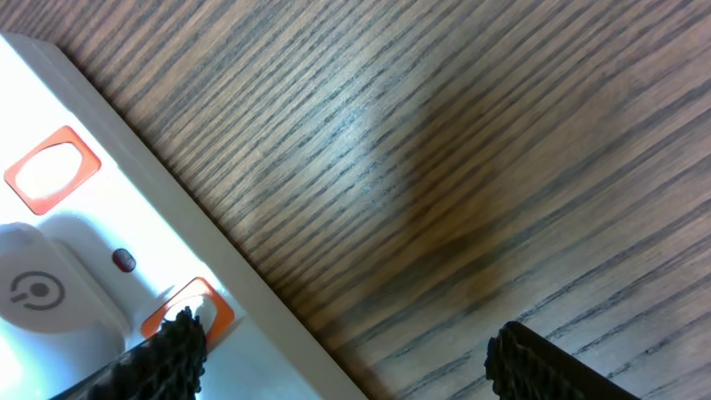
Estimate the real-world distance between the orange switch seen at [221, 313] and the surface at [202, 142]. (in metres) Leave out the unit.
Answer: 0.053
Estimate the real-world distance between the surface at [659, 279] and the surface at [657, 338]. (in metres) Leave out the unit.
Answer: 0.017
Estimate the real-world distance between the surface at [587, 187] and the surface at [275, 93]. (in metres) Leave out the unit.
Answer: 0.093
Estimate the real-world distance between the surface at [227, 47] and the surface at [588, 229]. (in metres) Leave out the unit.
Answer: 0.117
Less than 0.3 meters between the lens and the orange switch seen at [221, 313]? (yes/no)
Answer: Yes
Say the depth of the surface at [202, 142]. (in metres) Leave out the unit.
Answer: 0.121
the depth at the surface at [227, 47] in metres? Leave out the unit.
Answer: 0.115
Say the depth of the surface at [587, 187]. (in metres) Leave out the unit.
Answer: 0.103
